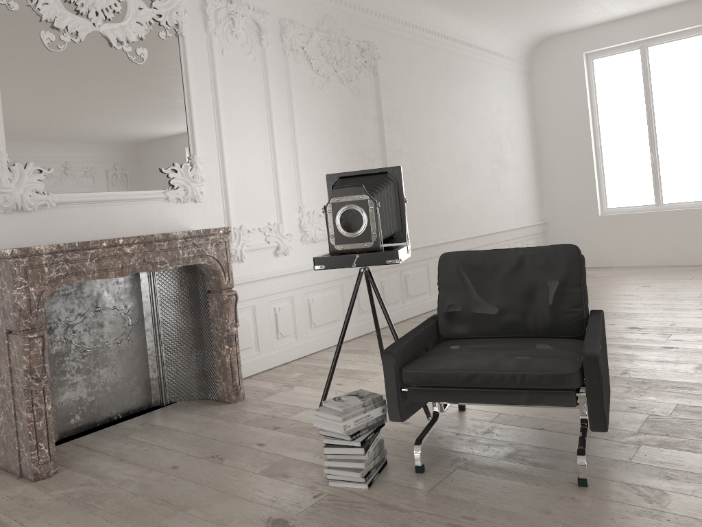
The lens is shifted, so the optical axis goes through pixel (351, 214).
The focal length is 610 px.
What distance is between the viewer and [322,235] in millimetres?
5771

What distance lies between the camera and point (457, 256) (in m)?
3.56

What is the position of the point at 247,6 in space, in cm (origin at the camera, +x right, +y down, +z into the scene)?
(-89, -179, 522)

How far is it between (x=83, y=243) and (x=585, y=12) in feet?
25.8

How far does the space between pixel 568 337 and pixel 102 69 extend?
135 inches

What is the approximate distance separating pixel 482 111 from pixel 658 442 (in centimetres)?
637

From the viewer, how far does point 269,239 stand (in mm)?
5250

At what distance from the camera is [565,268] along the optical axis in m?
3.28

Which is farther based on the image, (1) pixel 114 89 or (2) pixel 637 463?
(1) pixel 114 89

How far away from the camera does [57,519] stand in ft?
9.01

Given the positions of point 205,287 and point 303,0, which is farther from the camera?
point 303,0

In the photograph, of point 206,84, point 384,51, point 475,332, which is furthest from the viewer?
point 384,51

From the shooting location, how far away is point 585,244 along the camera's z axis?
9901 mm

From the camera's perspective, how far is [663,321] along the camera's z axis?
548 cm

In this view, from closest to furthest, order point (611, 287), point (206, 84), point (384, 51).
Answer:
point (206, 84), point (384, 51), point (611, 287)

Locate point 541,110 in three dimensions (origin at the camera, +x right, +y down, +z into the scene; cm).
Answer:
(321, -176, 1020)

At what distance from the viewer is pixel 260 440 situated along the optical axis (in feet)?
11.5

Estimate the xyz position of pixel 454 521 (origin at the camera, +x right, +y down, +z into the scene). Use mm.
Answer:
(409, 1208, 2388)

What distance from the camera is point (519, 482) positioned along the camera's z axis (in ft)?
8.75

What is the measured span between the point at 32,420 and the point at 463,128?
6.39 m

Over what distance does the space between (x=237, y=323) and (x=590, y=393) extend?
256cm

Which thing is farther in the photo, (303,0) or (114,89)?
(303,0)

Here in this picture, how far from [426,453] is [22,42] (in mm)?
3404
